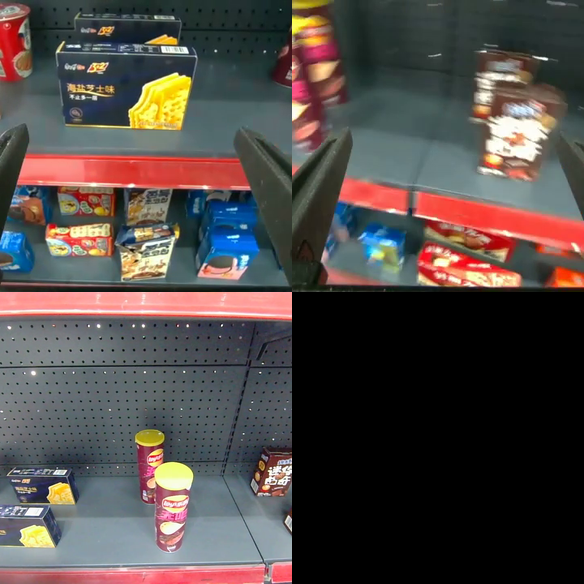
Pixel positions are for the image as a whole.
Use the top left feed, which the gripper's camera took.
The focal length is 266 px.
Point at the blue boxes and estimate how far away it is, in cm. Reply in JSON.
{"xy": [127, 85], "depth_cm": 30.7}
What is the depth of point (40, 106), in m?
0.386
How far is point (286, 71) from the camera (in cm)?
43.7
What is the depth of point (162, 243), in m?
0.516
